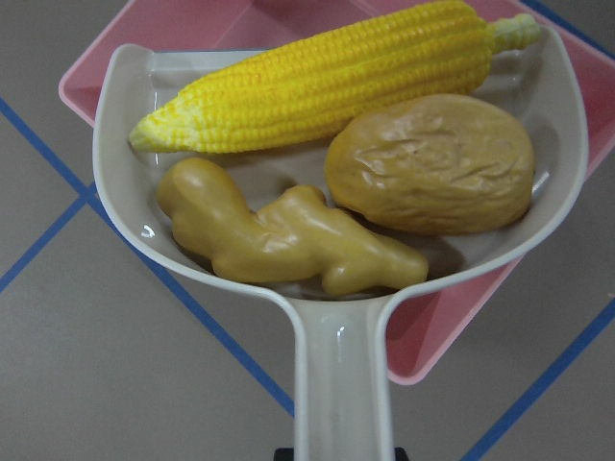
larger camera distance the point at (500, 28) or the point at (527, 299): The point at (527, 299)
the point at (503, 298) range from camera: 35.7 centimeters
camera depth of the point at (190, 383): 38.1 centimeters
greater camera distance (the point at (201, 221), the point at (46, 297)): The point at (46, 297)
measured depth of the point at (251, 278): 18.8 centimeters
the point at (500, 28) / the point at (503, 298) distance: 22.0 centimeters
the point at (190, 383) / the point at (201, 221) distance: 24.2 centimeters
